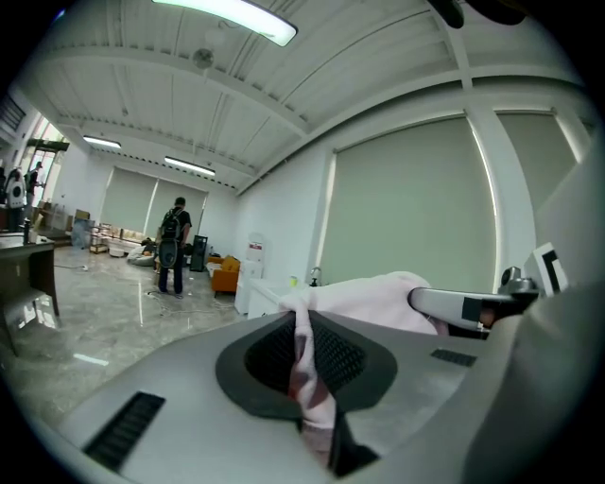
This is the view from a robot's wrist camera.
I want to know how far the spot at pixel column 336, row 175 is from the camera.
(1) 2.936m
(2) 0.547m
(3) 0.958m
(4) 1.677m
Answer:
(4)
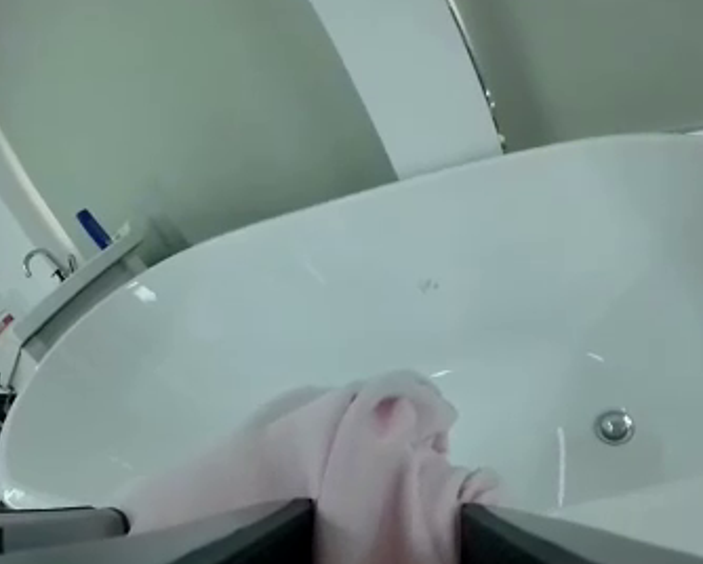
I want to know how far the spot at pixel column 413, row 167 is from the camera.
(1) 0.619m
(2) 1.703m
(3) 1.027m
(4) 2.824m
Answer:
(1)
